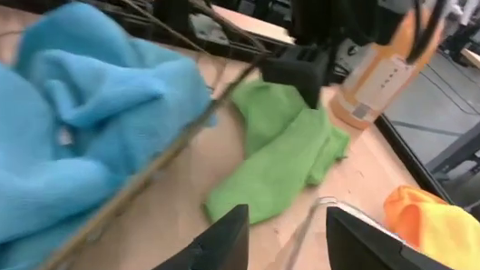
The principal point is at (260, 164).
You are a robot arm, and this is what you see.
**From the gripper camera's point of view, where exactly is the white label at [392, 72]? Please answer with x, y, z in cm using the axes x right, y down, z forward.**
(18.6, -13.3, 41.9)

